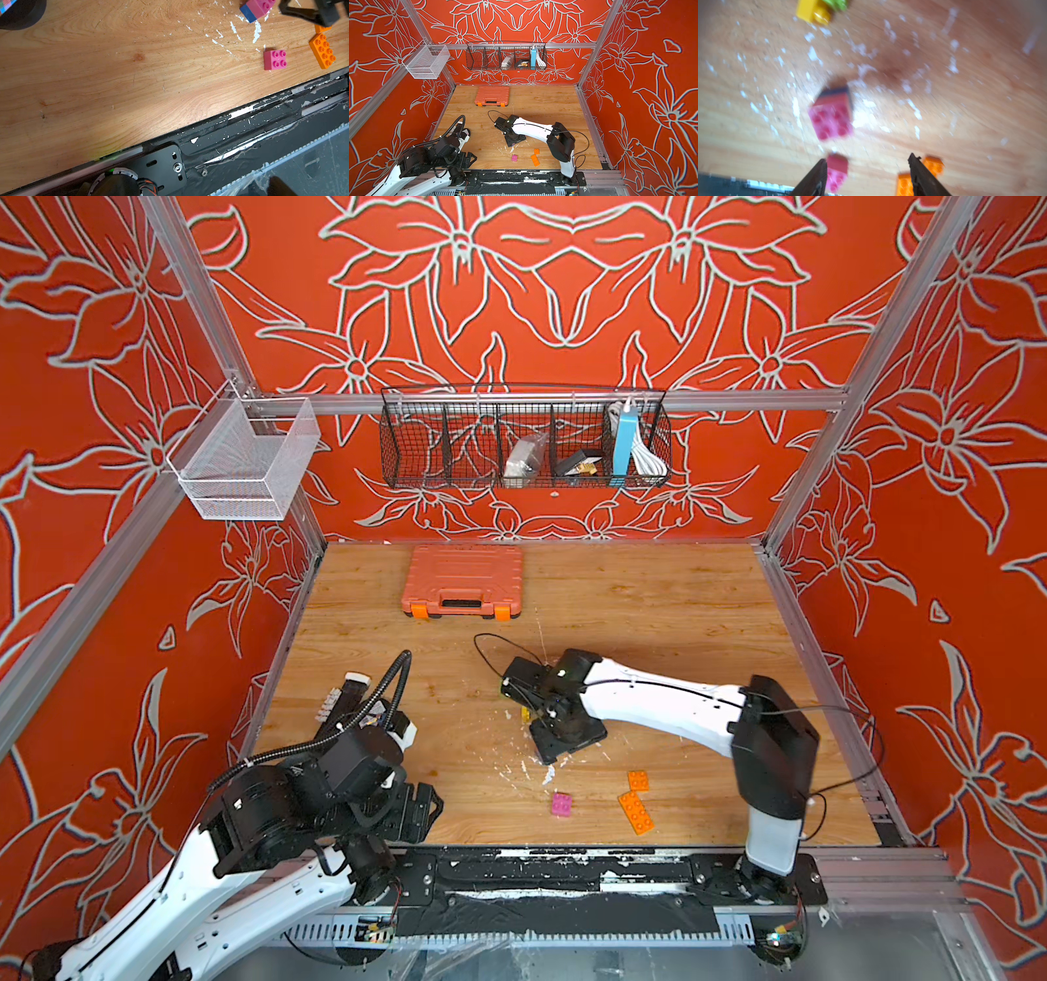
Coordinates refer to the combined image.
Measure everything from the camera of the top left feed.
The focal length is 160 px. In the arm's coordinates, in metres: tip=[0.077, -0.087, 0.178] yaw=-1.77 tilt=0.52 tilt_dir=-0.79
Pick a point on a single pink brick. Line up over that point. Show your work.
Single pink brick: pixel (274, 59)
Where the gripper would land: (161, 122)
Error right in the picture ~ 0.194 m
Error up in the picture ~ 0.094 m
Picture right, in the arm's axes = (cos(yaw), sin(yaw)) = (cos(-1.77), sin(-1.77)) = (-0.198, -0.980)
Picture up, in the arm's axes = (-sin(yaw), cos(yaw)) = (0.980, -0.198)
Move = error right * picture right + error up * picture up = 0.194 * (-0.198, -0.980) + 0.094 * (0.980, -0.198) = (0.054, -0.209) m
Goal = tip + move = (0.077, -0.087) + (0.054, -0.209) = (0.131, -0.296) m
Distance to move = sqrt(0.054**2 + (-0.209)**2) = 0.216 m
Lined up before the move (within 0.02 m)? 0.216 >= 0.02, so no
